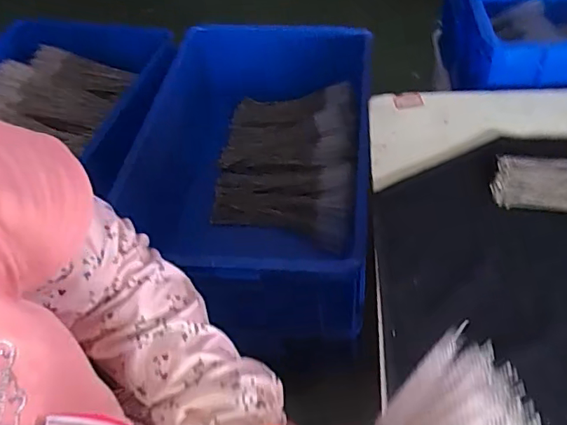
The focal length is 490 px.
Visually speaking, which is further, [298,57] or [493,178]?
[298,57]

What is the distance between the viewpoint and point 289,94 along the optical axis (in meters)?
1.163

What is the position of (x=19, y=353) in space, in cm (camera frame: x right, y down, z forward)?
(-11.7, 6.2, 24.9)

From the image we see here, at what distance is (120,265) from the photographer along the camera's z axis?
0.384 metres

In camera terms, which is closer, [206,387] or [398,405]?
[398,405]

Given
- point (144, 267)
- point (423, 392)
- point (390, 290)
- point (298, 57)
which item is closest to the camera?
point (423, 392)

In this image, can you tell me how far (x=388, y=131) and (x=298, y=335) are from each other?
419mm

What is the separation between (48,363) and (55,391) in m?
0.014

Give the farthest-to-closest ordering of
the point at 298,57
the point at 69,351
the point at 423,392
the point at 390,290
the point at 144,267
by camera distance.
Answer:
the point at 298,57 > the point at 390,290 > the point at 144,267 > the point at 69,351 > the point at 423,392

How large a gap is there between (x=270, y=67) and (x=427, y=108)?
0.575m

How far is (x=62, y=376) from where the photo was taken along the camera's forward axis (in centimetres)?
27.5

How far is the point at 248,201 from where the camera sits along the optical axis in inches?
41.77

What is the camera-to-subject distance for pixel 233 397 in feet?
1.156

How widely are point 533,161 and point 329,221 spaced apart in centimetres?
50.1

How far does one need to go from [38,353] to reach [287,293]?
20.57 inches

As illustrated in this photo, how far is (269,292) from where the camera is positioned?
0.771 meters

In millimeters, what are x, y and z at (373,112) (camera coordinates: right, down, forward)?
(117, -129, 612)

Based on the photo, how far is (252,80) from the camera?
3.676 ft

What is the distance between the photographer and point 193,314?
1.277ft

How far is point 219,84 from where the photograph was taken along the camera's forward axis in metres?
1.089

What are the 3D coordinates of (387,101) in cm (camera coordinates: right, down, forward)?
(13.6, -14.4, 61.3)

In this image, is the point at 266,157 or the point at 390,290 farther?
the point at 266,157

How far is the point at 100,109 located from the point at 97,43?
16.1cm
